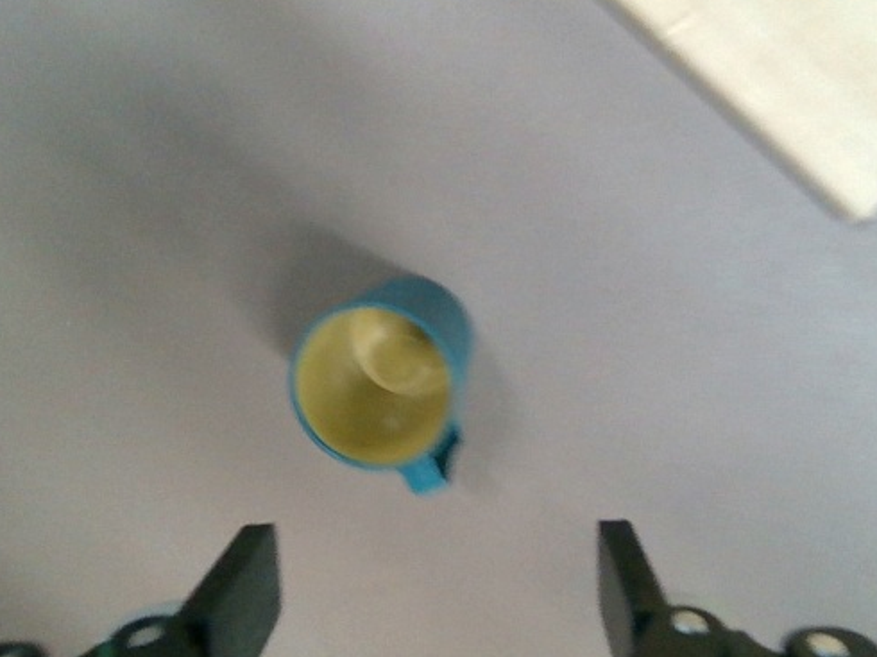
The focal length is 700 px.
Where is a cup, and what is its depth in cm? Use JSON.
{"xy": [380, 364], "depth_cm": 40.5}
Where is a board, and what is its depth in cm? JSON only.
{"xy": [858, 2], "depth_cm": 34.7}
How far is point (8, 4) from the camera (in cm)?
39.5
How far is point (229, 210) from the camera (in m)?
0.40
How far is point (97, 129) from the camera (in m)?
0.40
